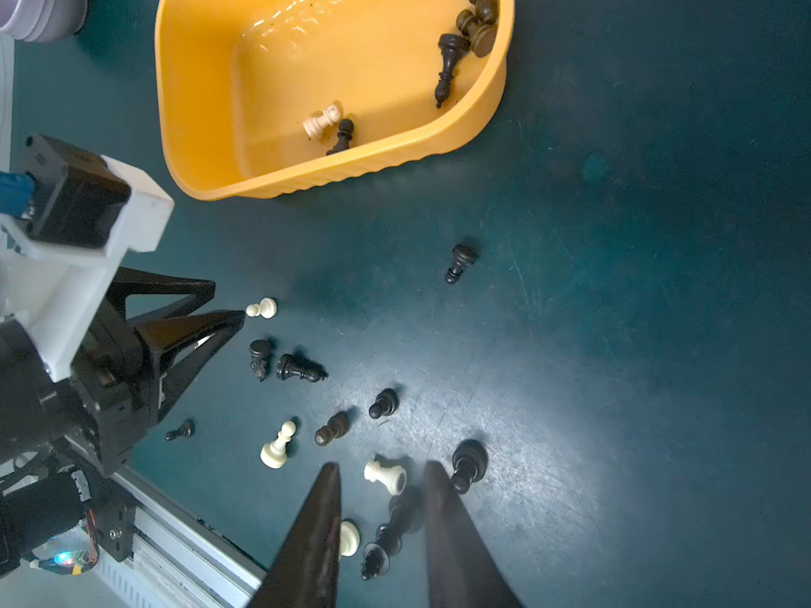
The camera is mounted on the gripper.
Were the dark pawn at (x=472, y=456) moved across to the gripper's other side, would it appear left of the gripper in the image?
Answer: Yes.
Turn the photo upside down with a half-turn. Is the dark pawn at (x=472, y=456) then to the left or right of the black pawn at (x=337, y=427)?
Answer: Left.
